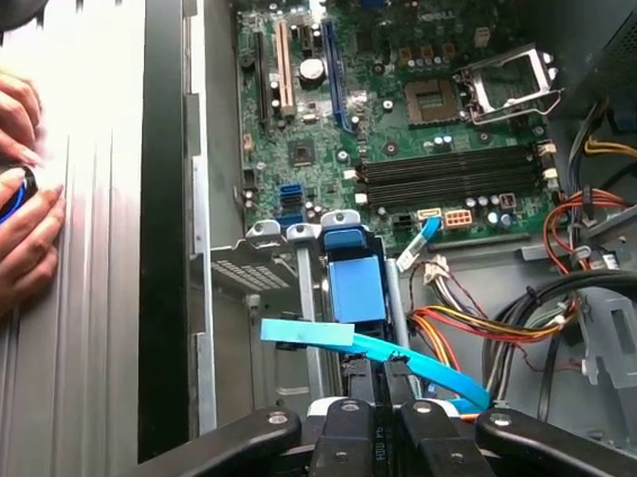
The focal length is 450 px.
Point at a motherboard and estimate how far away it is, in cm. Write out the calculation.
Location: (394, 95)
Endpoints: (241, 108), (549, 102)
Span in the image = sqrt((549 - 241)^2 + (108 - 102)^2) = 308 px
Actual span: about 24.8 cm
Distance from the camera = focal length * actual span / span in the image = 450 * 24.8 / 308 = 36.2 cm
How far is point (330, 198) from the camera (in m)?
0.348
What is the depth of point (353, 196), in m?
0.347
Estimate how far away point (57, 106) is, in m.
0.406
